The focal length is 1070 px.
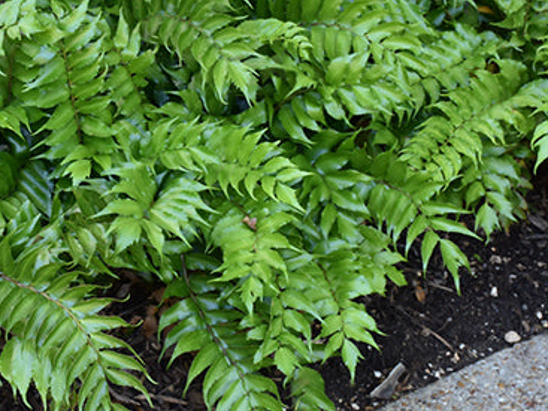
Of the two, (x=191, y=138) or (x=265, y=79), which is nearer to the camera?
(x=191, y=138)

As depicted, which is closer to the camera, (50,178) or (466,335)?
(50,178)

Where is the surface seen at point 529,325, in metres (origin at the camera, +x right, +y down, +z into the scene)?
(0.81, 0.38, 3.56)

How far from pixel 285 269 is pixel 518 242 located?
1.41 metres

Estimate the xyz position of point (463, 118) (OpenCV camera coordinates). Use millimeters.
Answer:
(548, -253, 3207)

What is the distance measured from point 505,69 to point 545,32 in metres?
0.33

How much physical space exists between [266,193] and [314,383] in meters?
0.54

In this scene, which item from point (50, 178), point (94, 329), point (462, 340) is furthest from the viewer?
point (462, 340)

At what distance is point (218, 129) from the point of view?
9.15 feet

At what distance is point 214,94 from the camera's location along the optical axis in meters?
3.09

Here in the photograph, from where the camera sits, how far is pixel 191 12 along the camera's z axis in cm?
295

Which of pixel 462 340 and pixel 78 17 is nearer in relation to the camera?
pixel 78 17

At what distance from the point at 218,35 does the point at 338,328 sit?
2.74 ft

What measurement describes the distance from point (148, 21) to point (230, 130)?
48cm

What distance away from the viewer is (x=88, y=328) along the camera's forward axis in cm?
236

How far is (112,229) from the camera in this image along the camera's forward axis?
2.52m

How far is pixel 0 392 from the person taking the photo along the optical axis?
9.26 feet

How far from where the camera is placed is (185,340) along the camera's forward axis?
275 centimetres

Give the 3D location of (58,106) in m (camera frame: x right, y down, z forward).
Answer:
(-0.55, -0.25, 2.72)

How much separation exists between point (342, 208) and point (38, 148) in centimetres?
87

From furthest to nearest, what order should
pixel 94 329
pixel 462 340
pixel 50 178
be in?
pixel 462 340
pixel 50 178
pixel 94 329

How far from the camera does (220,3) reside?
3020 millimetres

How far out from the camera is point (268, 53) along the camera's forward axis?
3211mm
